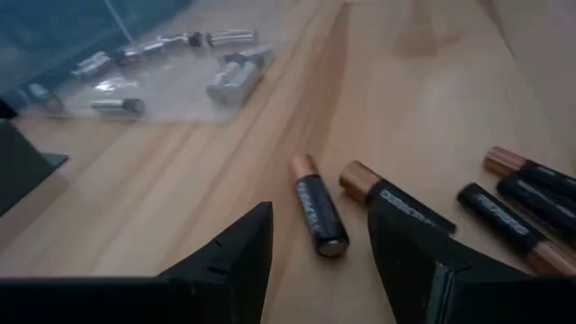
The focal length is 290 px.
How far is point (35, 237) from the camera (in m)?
0.143
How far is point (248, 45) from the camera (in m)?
0.283
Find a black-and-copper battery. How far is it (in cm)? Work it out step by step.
Pixel: (327, 229)
Edges: (303, 210), (331, 201)
Size in the image = sqrt((331 - 303)^2 + (210 - 201)^2) = 29 px
Real size: about 1.2 cm
Distance = focal length * real size / size in the image = 290 * 1.2 / 29 = 12.0 cm
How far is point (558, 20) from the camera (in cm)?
23.1
